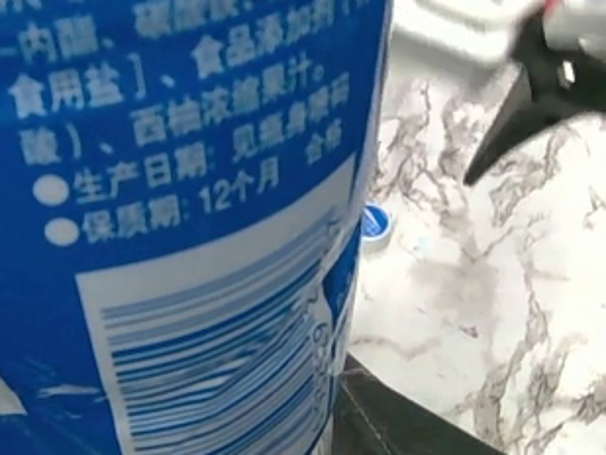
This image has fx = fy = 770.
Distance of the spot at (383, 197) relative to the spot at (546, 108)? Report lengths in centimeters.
Somewhere around 21.3 centimeters.
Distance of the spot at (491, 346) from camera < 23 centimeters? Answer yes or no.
No.
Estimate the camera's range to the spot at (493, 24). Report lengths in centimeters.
That's 23.1 centimeters.
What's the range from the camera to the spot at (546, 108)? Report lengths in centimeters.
32.2 centimeters.
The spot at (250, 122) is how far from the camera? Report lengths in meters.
I'd say 0.056 meters.
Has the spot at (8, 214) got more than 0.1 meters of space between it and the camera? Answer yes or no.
No.
